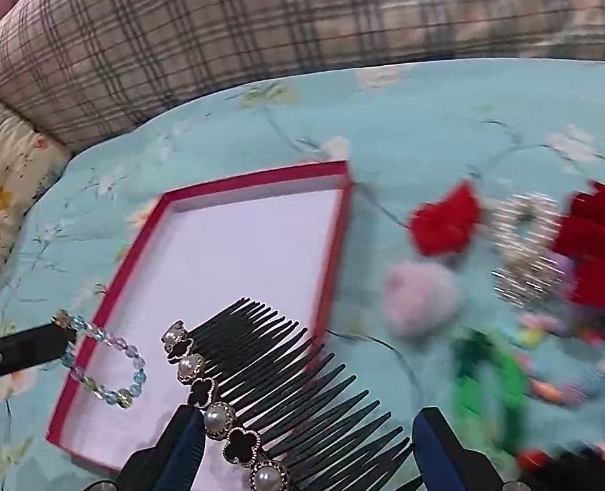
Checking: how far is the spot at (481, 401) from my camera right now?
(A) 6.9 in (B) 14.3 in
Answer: A
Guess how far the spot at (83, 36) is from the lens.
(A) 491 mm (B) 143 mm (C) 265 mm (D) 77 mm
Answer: A
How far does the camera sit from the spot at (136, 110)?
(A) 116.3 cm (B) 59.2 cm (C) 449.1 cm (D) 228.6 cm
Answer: B
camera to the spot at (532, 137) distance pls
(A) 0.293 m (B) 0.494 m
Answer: A
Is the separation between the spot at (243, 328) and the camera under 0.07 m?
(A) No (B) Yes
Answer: A
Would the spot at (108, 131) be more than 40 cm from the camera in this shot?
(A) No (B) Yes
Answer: B
